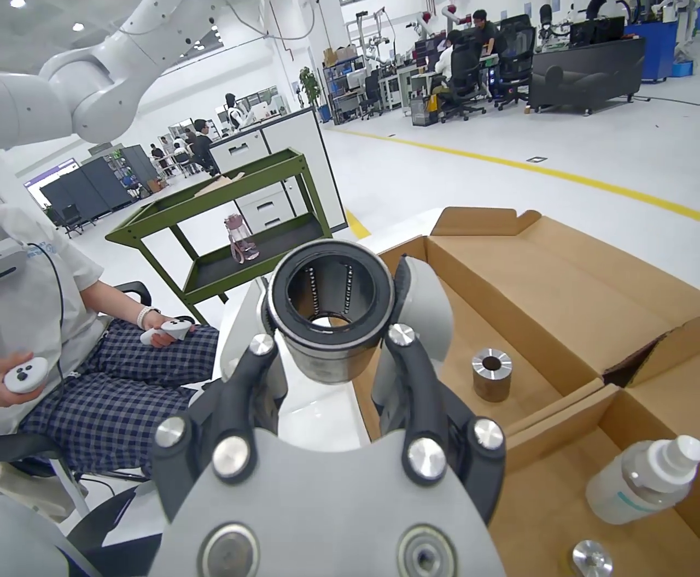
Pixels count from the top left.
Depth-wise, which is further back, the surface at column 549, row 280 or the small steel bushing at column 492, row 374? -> the surface at column 549, row 280
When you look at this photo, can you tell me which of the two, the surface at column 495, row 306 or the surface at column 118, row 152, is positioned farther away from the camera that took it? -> the surface at column 118, row 152
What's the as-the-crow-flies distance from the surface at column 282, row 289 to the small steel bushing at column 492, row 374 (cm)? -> 25.4 cm
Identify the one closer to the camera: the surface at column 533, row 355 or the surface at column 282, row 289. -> the surface at column 282, row 289
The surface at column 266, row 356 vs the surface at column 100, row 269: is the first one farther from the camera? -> nope
